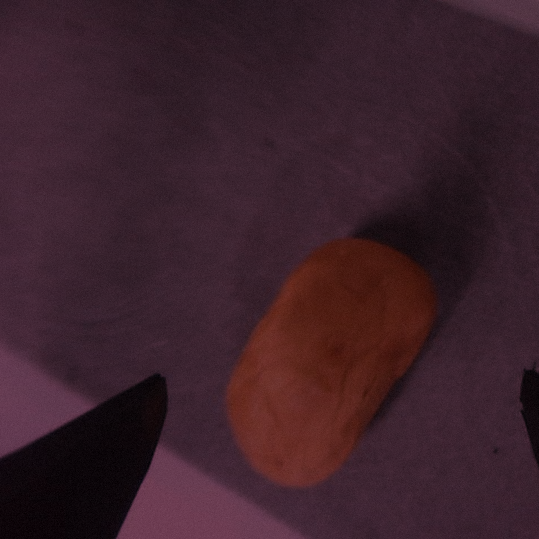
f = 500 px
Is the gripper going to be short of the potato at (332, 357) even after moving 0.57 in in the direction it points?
yep

